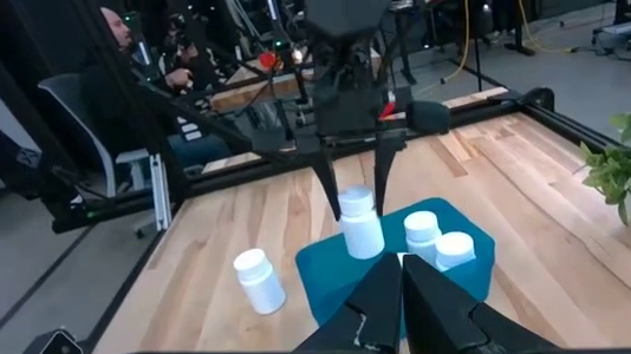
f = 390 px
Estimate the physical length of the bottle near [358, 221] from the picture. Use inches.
About 3.0 inches, I think.
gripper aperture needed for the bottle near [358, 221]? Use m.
Approximately 0.038 meters.
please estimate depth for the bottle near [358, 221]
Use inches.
It's 15.1 inches away.
